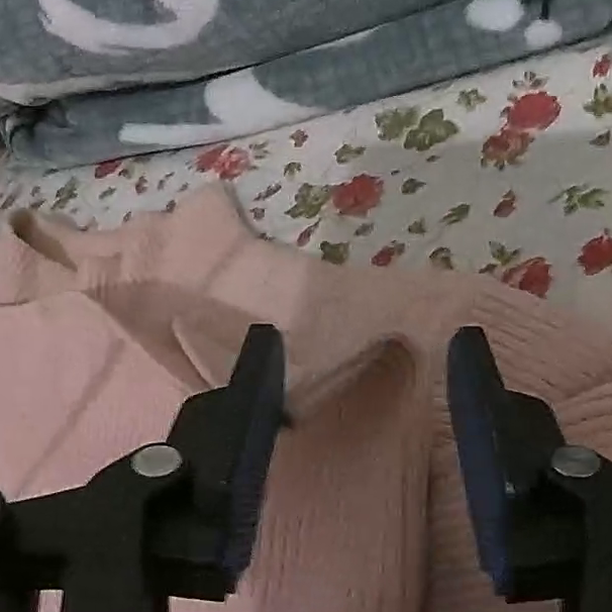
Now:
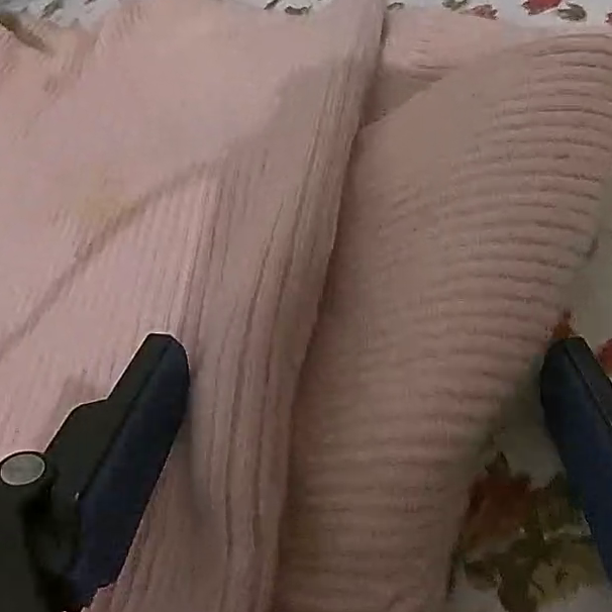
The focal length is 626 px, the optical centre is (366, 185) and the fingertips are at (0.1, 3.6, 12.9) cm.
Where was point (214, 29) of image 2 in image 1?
[246, 271]
